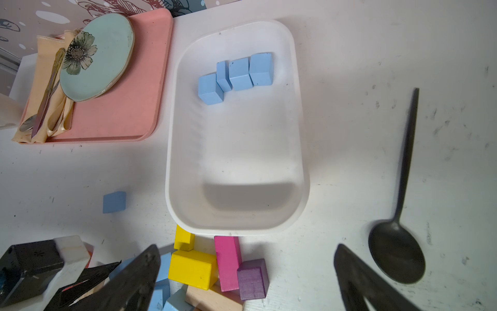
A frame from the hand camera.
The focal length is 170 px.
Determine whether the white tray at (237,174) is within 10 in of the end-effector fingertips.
Yes

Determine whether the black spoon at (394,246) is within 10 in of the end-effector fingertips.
Yes

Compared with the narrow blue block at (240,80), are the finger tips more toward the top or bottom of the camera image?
Bottom

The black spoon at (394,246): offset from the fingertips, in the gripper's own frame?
6.0 in to the right; 2.9 in down; 2.4 in forward

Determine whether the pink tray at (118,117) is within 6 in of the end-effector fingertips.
No

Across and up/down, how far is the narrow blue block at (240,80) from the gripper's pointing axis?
0.5 in to the left; 2.5 in up

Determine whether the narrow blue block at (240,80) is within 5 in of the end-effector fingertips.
No

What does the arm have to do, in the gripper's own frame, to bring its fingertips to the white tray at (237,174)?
0.6 in to the left; 2.0 in down; 6.0 in forward

